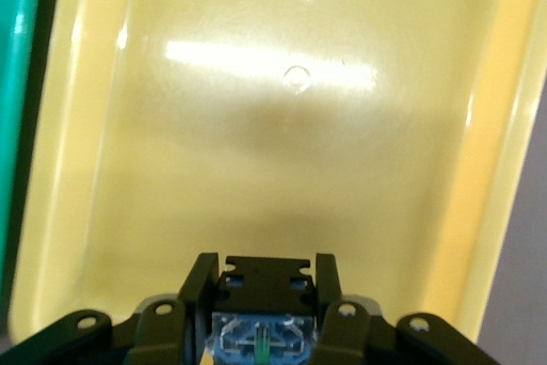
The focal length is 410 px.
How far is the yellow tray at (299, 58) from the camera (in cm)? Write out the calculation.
True size ≈ 27.0 cm
Edges: (44, 105), (536, 105)
Size in pixels = 536 - 44 = 492 px
Distance from the camera = focal length × true size / size in pixels = 410 × 27.0 / 492 = 22.5 cm
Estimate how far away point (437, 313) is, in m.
0.257
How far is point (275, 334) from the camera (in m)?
0.135
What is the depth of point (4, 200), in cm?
23.0
